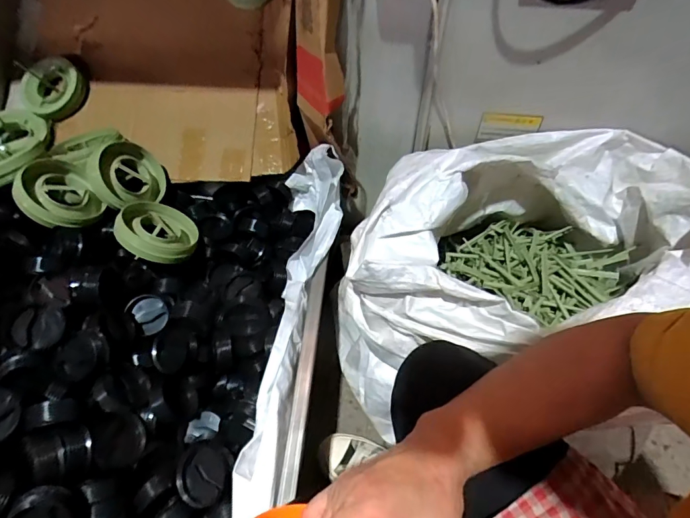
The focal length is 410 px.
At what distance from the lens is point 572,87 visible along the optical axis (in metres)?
0.631

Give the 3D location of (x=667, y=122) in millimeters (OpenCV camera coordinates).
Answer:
(507, -214, 645)

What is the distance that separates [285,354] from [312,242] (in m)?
0.250

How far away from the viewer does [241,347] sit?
66.3 centimetres

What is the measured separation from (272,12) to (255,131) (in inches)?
9.26

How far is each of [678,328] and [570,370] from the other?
80 millimetres

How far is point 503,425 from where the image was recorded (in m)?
0.294

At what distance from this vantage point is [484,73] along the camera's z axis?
2.012 feet

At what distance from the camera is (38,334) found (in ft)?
1.820

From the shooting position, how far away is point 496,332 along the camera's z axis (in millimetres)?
498

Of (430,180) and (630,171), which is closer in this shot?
(430,180)

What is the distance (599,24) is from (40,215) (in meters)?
0.873

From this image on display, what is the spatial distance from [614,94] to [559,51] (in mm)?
112

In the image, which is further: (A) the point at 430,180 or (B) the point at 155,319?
(B) the point at 155,319

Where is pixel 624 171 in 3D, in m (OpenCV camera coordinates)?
(0.479, -0.150, 0.705)

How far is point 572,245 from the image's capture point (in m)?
0.729

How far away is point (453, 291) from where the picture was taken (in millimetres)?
499

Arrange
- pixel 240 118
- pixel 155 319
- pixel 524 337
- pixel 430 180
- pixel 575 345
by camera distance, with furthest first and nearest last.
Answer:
pixel 240 118, pixel 155 319, pixel 430 180, pixel 524 337, pixel 575 345

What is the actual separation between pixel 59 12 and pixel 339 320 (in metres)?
0.876

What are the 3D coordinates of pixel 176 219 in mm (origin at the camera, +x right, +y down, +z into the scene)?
(-314, -73, 766)

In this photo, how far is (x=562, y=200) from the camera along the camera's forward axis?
25.32 inches

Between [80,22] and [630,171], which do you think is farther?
[80,22]

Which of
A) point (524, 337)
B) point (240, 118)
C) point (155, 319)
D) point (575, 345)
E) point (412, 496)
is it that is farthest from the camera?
point (240, 118)
